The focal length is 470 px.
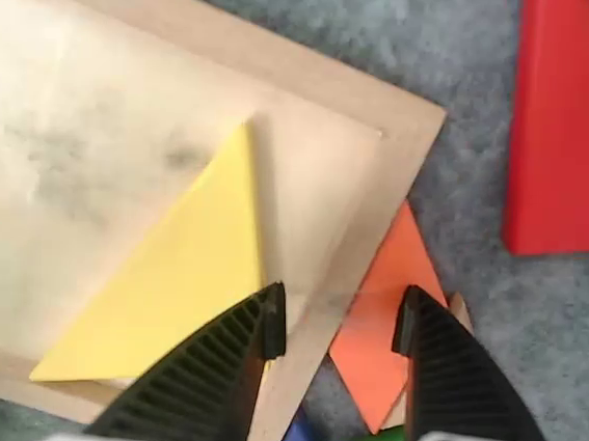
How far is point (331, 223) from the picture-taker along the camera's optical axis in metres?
0.130

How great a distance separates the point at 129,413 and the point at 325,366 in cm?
7.9

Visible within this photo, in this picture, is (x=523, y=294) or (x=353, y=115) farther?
(x=523, y=294)

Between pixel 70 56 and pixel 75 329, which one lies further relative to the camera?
pixel 75 329

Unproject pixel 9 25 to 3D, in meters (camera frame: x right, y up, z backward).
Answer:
(-0.070, 0.048, -0.117)

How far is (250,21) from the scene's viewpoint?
4.52 inches

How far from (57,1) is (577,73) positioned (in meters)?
0.125

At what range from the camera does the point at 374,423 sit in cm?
15.3

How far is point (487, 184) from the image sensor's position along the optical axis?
0.126 m

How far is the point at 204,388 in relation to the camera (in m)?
0.090

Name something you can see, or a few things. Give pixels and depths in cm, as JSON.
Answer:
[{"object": "red triangle", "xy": [574, 130], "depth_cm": 11.7}, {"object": "yellow triangle", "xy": [173, 286], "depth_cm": 14.1}]

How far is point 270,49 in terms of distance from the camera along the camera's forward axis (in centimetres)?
11.0

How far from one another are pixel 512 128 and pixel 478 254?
0.120 ft

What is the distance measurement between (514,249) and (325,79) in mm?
69

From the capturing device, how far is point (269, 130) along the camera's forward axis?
0.123 metres

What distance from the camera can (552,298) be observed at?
0.455 feet

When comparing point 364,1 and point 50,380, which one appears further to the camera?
point 50,380

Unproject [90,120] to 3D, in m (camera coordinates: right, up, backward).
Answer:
(-0.053, 0.026, -0.125)
